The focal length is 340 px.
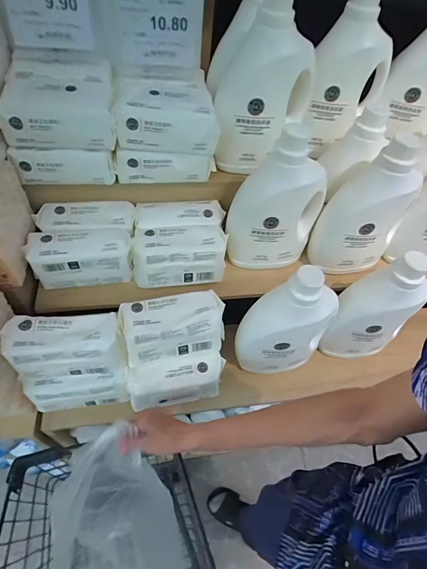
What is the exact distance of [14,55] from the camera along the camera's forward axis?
65.1 centimetres

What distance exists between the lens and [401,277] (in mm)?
613

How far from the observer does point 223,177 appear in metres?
0.733

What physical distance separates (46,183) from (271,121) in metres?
0.460

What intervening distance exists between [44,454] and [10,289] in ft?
1.041

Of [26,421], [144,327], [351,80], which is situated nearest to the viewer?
[144,327]

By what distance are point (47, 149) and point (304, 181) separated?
472 mm

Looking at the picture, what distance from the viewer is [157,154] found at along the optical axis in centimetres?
64.1

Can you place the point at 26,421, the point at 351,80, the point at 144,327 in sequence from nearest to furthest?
the point at 144,327 → the point at 26,421 → the point at 351,80

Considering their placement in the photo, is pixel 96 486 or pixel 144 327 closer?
pixel 144 327

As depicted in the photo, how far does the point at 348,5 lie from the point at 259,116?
0.301 metres

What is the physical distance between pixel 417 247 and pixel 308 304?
0.400 m

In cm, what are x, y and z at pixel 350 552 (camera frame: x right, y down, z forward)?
(13.5, 26.3, 33.0)

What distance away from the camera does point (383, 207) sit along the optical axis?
0.649 meters

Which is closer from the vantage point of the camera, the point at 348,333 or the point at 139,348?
the point at 139,348

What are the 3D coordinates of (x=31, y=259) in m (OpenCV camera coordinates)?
(-0.338, -0.047, 0.624)

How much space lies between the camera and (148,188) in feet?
2.327

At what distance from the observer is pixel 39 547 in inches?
27.32

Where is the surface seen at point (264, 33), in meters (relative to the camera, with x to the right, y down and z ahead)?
(0.090, -0.442, 0.591)

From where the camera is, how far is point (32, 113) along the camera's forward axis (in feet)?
1.850

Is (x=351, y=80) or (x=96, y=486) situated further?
(x=351, y=80)

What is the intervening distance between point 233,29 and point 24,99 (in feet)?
1.292

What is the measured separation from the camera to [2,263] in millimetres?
562
